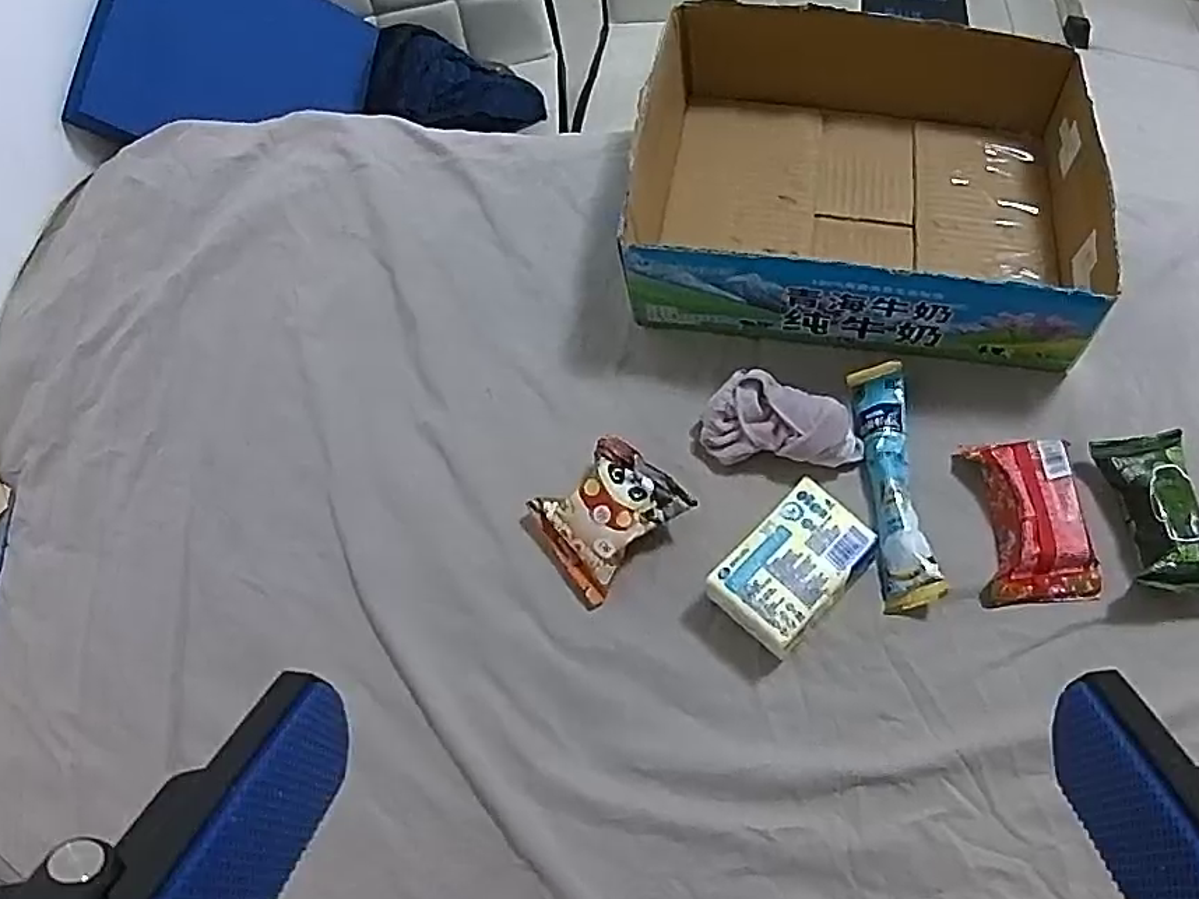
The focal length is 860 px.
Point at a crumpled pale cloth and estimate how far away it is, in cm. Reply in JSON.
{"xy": [774, 418], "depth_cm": 52.6}
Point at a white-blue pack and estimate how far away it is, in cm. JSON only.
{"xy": [790, 566], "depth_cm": 47.2}
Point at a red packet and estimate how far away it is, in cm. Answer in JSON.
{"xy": [1027, 524], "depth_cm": 49.3}
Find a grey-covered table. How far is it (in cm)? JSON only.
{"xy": [302, 369], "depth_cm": 57.8}
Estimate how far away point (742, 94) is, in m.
0.68
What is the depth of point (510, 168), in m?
0.67
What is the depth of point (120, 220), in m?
0.63
